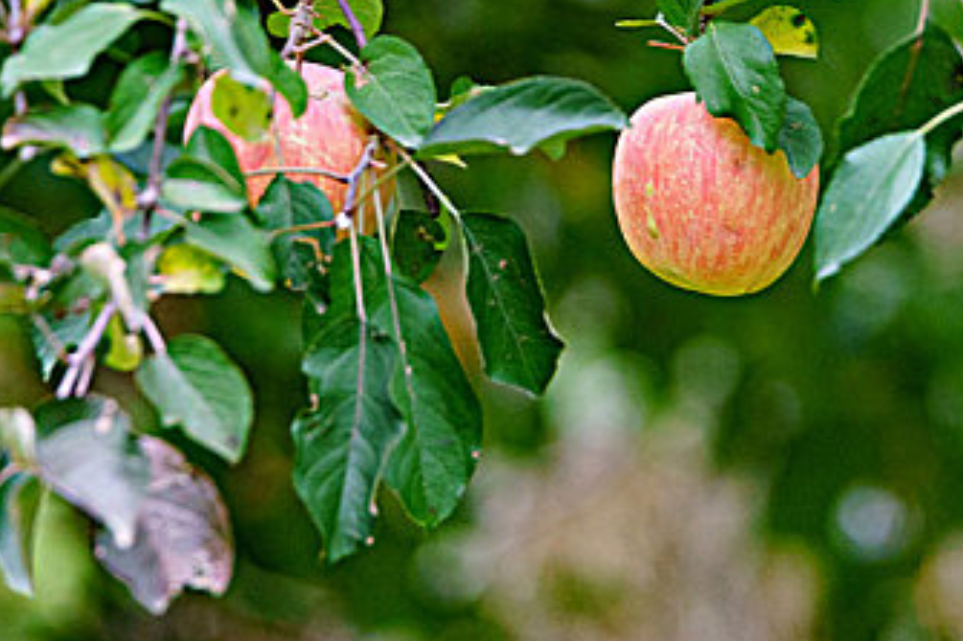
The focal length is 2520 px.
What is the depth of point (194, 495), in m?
0.744
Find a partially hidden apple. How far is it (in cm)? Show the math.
Position in the image: (708, 199)
Edges: (625, 130), (789, 265)
Size in pixels = √((789 − 625)² + (265 − 130)²) = 212 px
True size ≈ 8.0 cm
Distance from the camera = focal length × true size / size in pixels = 2520 × 8.0 / 212 = 95.1 cm
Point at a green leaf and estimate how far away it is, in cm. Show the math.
Position in the image: (346, 412)
Edges: (334, 559), (357, 240)
Size in pixels = √((357 − 334)² + (559 − 240)²) = 320 px
True size ≈ 10.3 cm
Distance from the camera = focal length × true size / size in pixels = 2520 × 10.3 / 320 = 81.1 cm
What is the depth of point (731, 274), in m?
0.974
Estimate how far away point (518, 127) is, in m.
0.815
